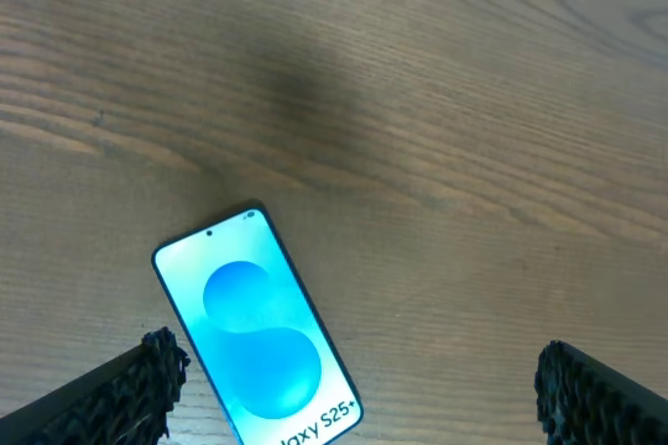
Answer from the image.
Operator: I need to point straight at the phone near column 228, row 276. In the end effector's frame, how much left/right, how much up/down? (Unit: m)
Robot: Move 0.082 metres to the left and 0.069 metres down.
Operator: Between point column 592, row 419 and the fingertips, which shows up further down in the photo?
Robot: Point column 592, row 419 is further down in the photo.
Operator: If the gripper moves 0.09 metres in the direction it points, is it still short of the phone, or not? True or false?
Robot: true
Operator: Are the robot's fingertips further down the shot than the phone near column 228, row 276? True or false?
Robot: True.
